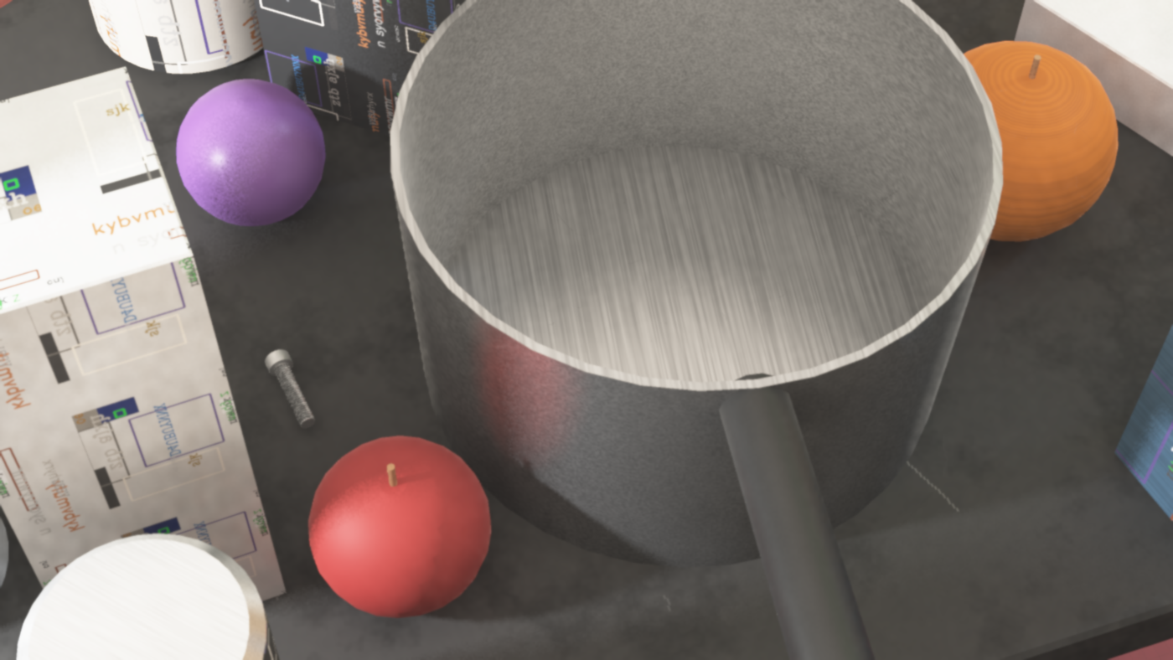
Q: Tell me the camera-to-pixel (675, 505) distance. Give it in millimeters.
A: 599
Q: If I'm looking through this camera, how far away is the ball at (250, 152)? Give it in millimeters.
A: 679
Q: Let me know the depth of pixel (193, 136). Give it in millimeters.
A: 685
